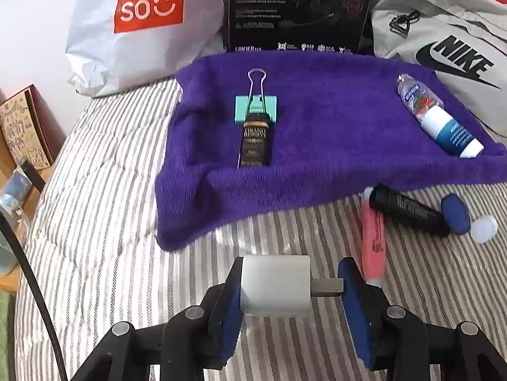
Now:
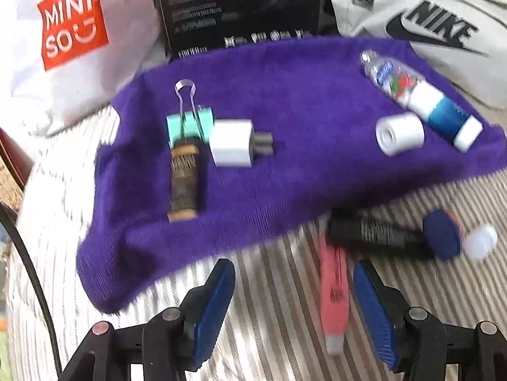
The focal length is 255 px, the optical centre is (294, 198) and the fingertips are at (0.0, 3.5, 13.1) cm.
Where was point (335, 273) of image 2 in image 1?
[375, 231]
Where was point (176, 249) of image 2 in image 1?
[243, 200]
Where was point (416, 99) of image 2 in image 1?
[429, 119]
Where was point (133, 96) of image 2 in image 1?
[200, 73]
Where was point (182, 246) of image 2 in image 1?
[249, 198]
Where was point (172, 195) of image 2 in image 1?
[242, 155]
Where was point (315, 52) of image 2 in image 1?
[358, 66]
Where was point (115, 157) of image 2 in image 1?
[191, 115]
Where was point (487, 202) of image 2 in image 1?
[489, 203]
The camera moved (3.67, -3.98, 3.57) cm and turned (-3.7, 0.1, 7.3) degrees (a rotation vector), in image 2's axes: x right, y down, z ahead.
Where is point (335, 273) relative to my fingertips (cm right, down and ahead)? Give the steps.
Match in image 1: (375, 231)
Lens distortion: small
Corrected for the turn = (375, 231) rotated by (3.7, -0.1, -7.3) degrees = (377, 204)
Parallax in y = 204 - 273 = -69 px
Pixels from centre = 204 - 198 = 6 px
Depth = (focal length * move down - pixels from centre * move ahead) / parallax = (255 * (-3.98) - 6 * 3.57) / (-69) = (-1014.9 - 21.42) / (-69) = -1036.32 / (-69) = 15.0 cm
Right of the camera: about 2.5 cm
Down from the camera: about 4.6 cm
Offset = (right, down, depth) - fingertips = (2.5, 4.6, 15.0) - (0.0, 3.5, 13.1) = (2.5, 1.1, 1.9) cm
Would the fingertips close on that exact spot? maybe
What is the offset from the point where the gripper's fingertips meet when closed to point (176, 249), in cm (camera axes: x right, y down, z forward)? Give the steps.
Match in image 1: (243, 200)
Lens distortion: too large to triangulate
Depth: about 13.7 cm
Right of the camera: about -7.0 cm
Down from the camera: about 3.0 cm
Offset = (right, down, depth) - fingertips = (-7.0, 3.0, 13.7) - (0.0, 3.5, 13.1) = (-7.0, -0.5, 0.6) cm
Would the fingertips close on that exact spot? no
